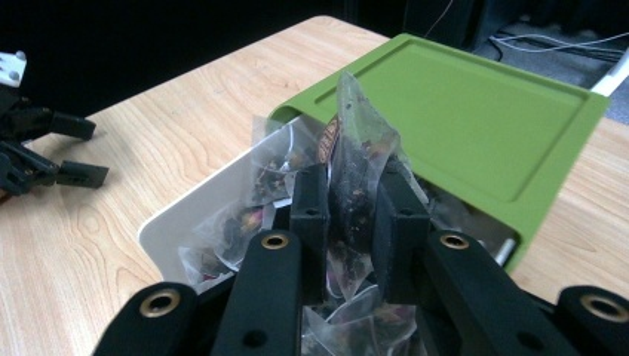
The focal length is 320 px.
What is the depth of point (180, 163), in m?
0.35
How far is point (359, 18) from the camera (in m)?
1.49
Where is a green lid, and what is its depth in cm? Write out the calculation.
Pixel: (494, 123)
Endpoints: (350, 65), (559, 183)
Apparent size = sqrt((559 - 350)**2 + (183 - 65)**2) = 240 px
Real size ~ 13.5 cm
Depth = focal length * real size / apparent size = 320 * 13.5 / 240 = 18.0 cm
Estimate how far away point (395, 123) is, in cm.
17.6
